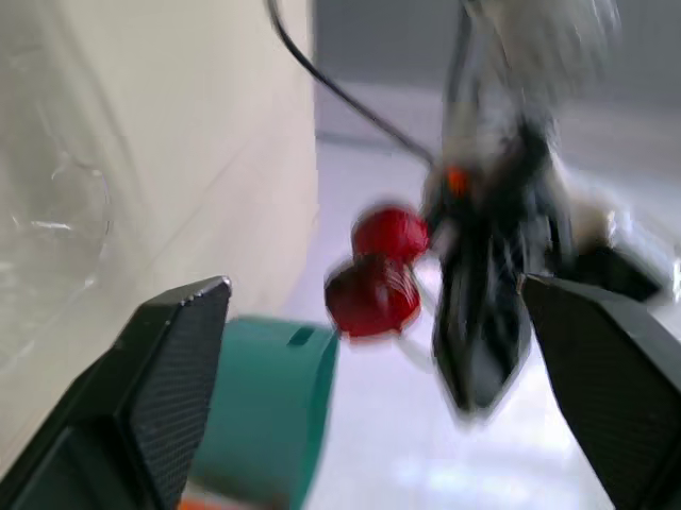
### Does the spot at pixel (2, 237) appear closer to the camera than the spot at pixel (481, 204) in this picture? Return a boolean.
False

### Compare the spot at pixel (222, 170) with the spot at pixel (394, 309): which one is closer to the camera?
The spot at pixel (394, 309)

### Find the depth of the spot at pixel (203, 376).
8.1 centimetres

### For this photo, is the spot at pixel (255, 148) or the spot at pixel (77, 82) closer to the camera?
The spot at pixel (77, 82)

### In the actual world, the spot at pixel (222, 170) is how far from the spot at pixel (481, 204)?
37.9 centimetres

